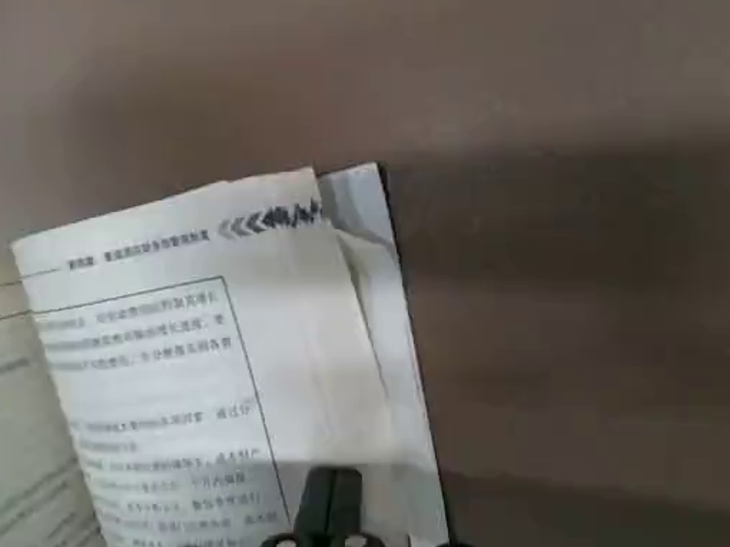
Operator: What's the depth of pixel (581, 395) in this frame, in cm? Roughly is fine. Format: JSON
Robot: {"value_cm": 12}
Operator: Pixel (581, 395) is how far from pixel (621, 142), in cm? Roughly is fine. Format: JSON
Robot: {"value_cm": 5}
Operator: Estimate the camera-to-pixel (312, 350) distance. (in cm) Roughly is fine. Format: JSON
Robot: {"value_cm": 15}
